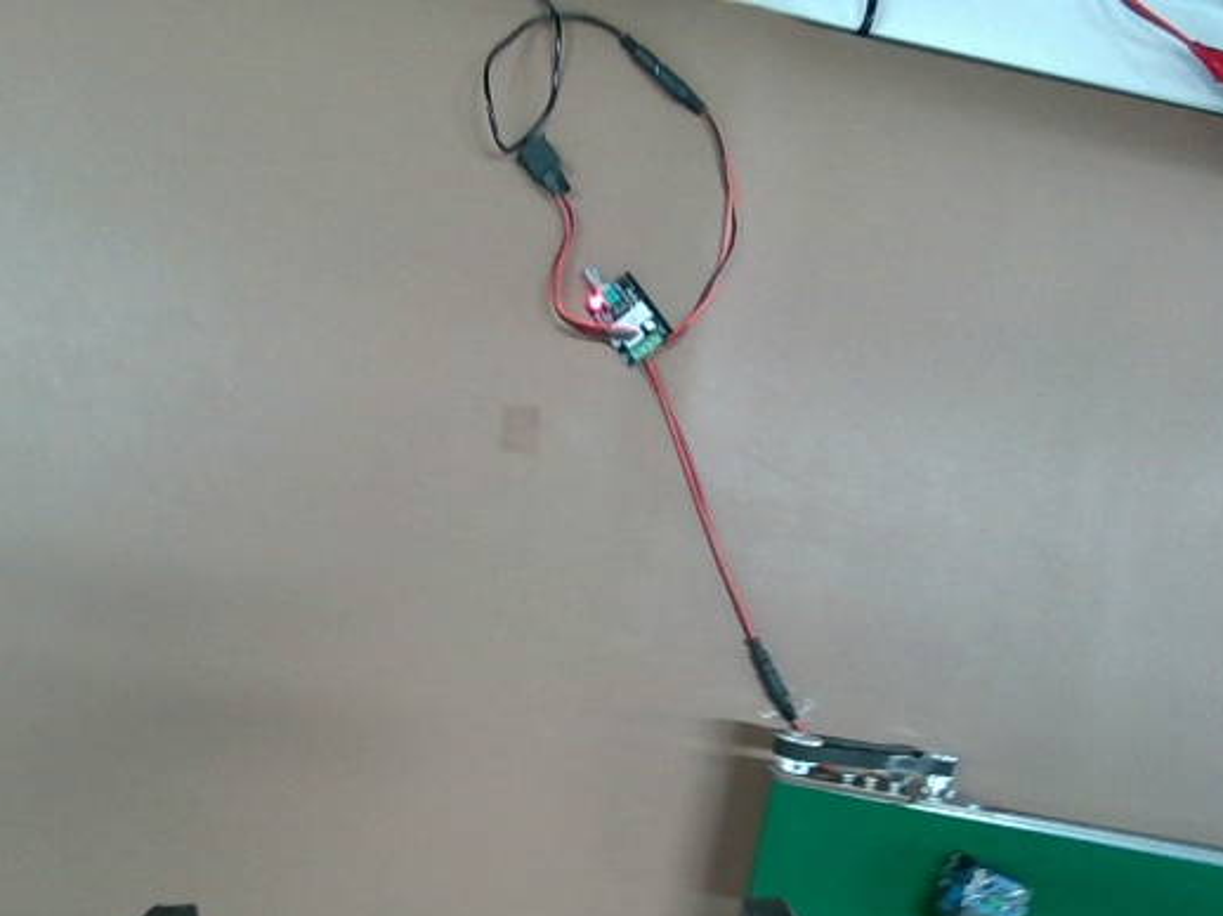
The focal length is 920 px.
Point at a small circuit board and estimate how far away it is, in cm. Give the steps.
Pixel: (617, 301)
Edge pixels: (592, 270), (653, 351)
Apparent size = √((653 − 592)² + (351 − 270)²) = 101 px
Physical size ≈ 6.4 cm
Depth = focal length × physical size / apparent size = 920 × 6.4 / 101 = 58.3 cm
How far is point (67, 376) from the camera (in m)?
0.574
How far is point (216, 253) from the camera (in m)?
0.569
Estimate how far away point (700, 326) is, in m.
0.577
